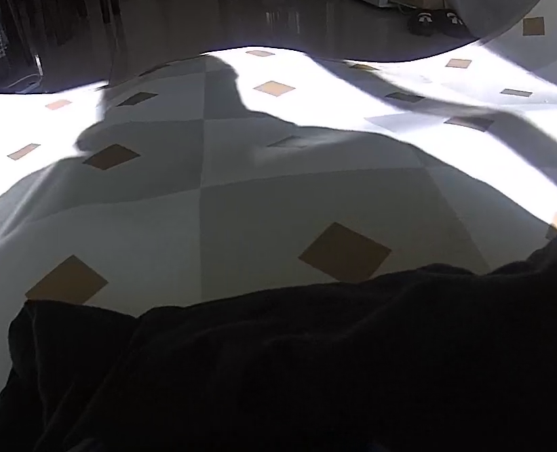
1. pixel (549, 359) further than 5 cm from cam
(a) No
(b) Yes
b
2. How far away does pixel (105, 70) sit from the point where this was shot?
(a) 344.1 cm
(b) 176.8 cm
b
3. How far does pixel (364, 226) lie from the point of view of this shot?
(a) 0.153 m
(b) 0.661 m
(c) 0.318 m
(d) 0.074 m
c
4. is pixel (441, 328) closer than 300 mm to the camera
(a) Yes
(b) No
a
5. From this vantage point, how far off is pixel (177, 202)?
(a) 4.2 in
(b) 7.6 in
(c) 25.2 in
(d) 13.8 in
d
